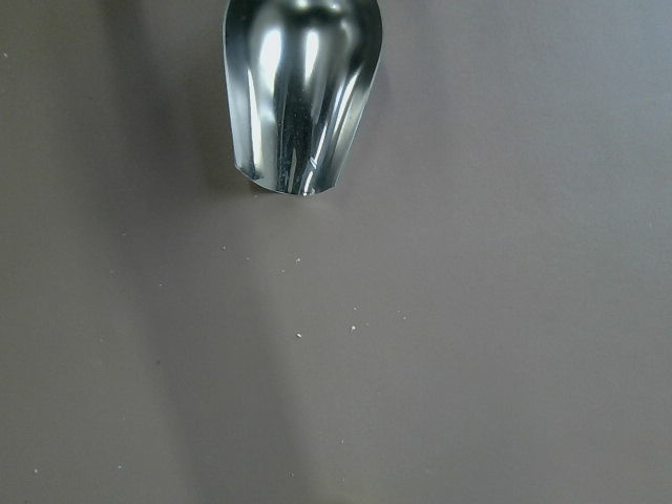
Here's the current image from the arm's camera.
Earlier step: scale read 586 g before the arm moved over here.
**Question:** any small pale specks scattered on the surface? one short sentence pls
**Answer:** Yes, there are a few small pale specks on the surface.

**Question:** Find the distance between the metal scoop at [298, 95] and point [15, 456].
**Answer:** 34.4 centimetres

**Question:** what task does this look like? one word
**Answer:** Scooping

**Question:** The metal scoop at [298, 95] — depth?
**Answer:** 31.3 centimetres

**Question:** Measure point [532, 47] to point [294, 239], straight line.
**Answer:** 20.8 centimetres

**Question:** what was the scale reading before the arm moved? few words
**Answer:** It read 586 g

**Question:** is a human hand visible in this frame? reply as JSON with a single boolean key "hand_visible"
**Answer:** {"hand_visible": false}

